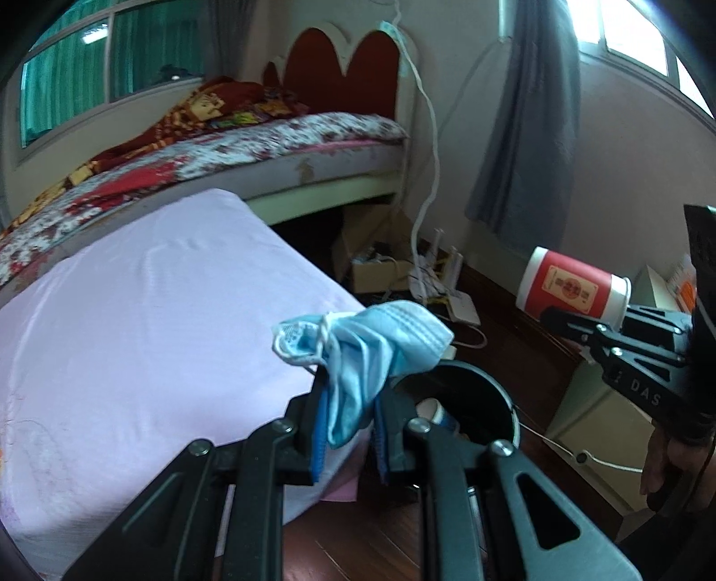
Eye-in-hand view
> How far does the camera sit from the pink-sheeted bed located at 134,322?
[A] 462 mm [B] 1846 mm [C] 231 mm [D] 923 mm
[C]
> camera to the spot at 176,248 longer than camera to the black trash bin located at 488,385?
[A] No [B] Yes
[A]
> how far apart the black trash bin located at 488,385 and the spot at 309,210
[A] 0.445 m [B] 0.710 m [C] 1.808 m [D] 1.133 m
[B]
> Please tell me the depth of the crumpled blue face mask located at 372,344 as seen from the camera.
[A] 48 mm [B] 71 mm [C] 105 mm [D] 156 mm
[C]
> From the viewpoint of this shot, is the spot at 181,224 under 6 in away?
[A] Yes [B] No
[B]
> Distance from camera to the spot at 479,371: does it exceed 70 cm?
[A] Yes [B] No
[B]
